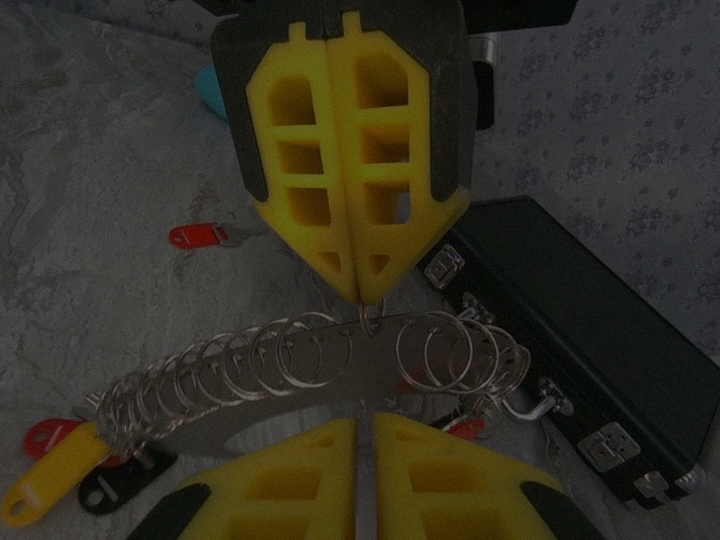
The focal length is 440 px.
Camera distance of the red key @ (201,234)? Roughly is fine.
14 inches.
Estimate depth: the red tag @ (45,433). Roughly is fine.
8 inches.
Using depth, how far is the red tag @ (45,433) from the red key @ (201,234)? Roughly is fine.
7 inches.
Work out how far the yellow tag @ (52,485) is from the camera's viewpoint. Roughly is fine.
7 inches.
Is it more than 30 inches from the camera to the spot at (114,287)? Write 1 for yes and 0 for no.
0
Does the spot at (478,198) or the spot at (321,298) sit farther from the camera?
The spot at (478,198).
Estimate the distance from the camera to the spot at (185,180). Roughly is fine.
15 inches.
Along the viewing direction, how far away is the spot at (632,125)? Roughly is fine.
23 inches.
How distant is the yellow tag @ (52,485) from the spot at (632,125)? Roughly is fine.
27 inches.
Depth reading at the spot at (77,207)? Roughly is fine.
12 inches.
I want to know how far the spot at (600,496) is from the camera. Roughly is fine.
13 inches.
